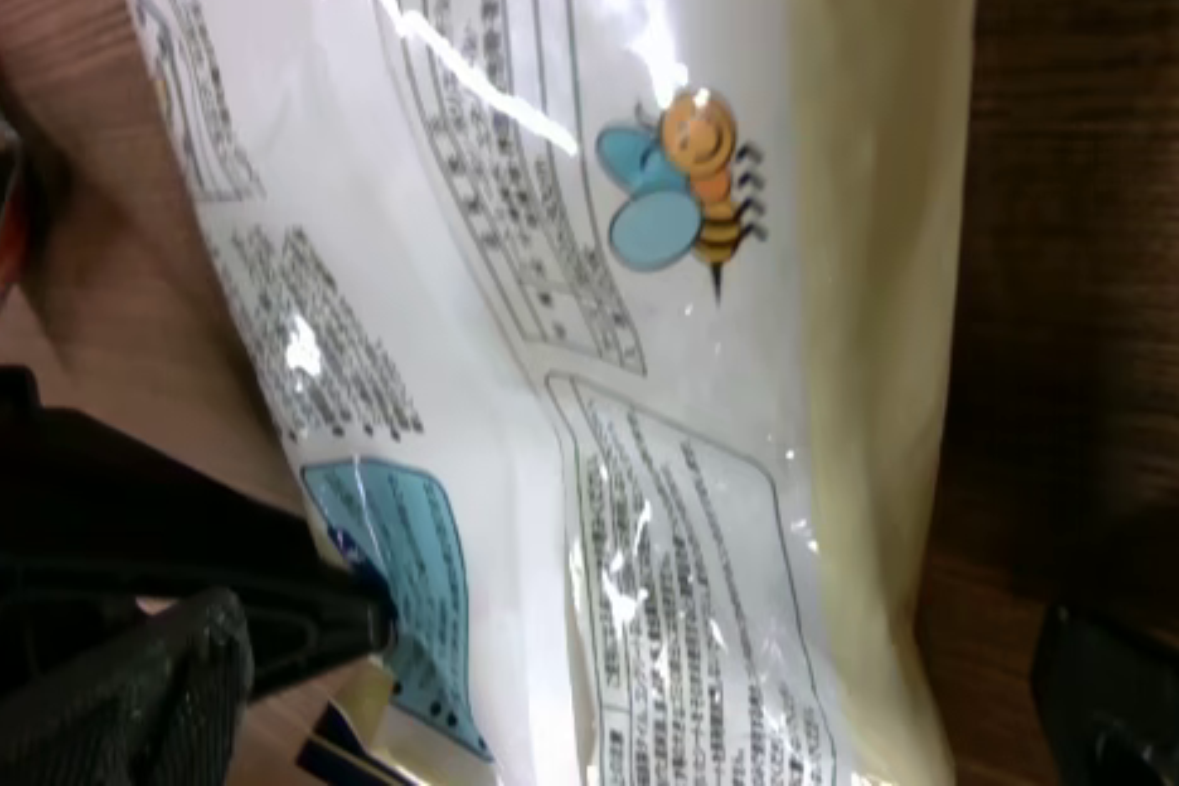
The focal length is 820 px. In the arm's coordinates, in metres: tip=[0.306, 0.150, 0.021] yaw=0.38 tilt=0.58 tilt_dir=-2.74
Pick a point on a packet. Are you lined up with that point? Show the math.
Packet: pixel (563, 104)
Where the gripper would land: (668, 599)
Error right in the picture ≈ -0.009 m
Error up in the picture ≈ 0.058 m
Picture right, in the arm's axes = (cos(yaw), sin(yaw)) = (cos(0.38), sin(0.38)) = (0.929, 0.371)
Picture up, in the arm's axes = (-sin(yaw), cos(yaw)) = (-0.371, 0.929)
Move = error right × picture right + error up × picture up = -0.009 × (0.929, 0.371) + 0.058 × (-0.371, 0.929) = (-0.030, 0.051) m
New position = tip + move = (0.306, 0.150) + (-0.030, 0.051) = (0.276, 0.201) m
Length of the move = √((-0.030)² + 0.051²) = 0.059 m
Lined up (within 0.02 m)? 0.059 ≥ 0.02, so no
